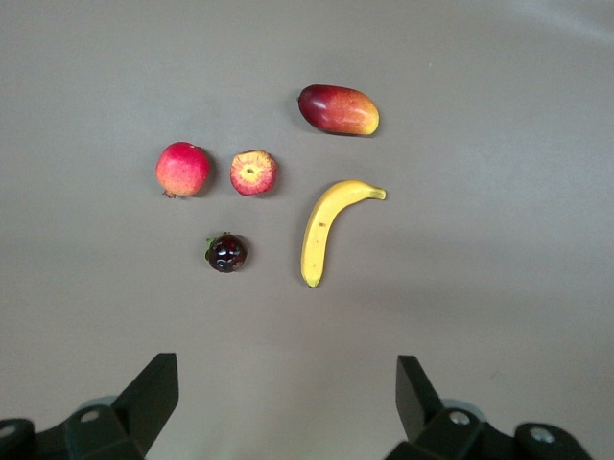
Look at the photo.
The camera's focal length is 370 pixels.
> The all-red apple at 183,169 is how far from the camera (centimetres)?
53.1
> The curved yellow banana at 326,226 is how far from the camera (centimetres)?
56.9
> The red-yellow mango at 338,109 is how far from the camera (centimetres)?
52.7
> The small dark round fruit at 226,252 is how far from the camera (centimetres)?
57.1
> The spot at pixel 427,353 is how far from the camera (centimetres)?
63.6
